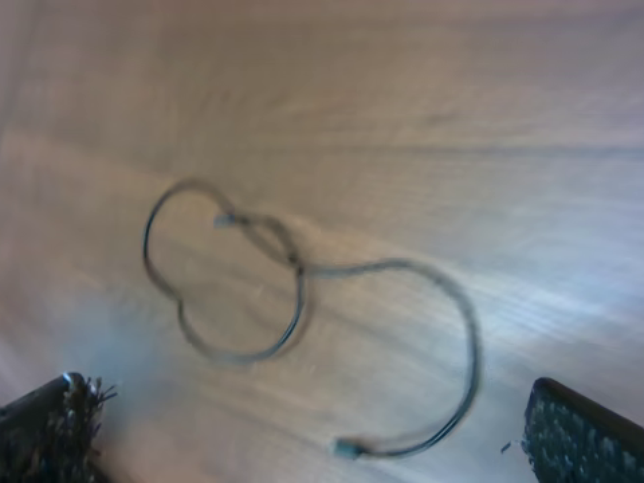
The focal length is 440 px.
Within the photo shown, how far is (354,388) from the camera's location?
0.38m

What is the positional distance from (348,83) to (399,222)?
6.16 inches

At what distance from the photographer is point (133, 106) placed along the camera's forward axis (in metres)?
0.62

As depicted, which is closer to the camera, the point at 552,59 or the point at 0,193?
the point at 552,59

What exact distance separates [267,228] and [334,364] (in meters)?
0.16

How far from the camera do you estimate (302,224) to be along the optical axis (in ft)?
1.44

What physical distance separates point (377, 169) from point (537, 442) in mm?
333

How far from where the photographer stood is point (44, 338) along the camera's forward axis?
0.65m

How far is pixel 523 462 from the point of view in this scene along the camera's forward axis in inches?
12.22

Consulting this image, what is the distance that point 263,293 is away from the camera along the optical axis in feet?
1.48

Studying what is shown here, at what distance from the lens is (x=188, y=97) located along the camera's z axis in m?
0.56

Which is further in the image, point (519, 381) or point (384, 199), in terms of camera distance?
point (384, 199)

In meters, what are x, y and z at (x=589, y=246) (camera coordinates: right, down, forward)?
(0.191, 0.003, 0.311)

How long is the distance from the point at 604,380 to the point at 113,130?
26.06 inches

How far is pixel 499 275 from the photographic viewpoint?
33.8 cm

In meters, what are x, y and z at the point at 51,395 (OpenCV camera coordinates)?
(-0.050, 0.028, 0.079)

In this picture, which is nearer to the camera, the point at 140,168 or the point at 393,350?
the point at 393,350
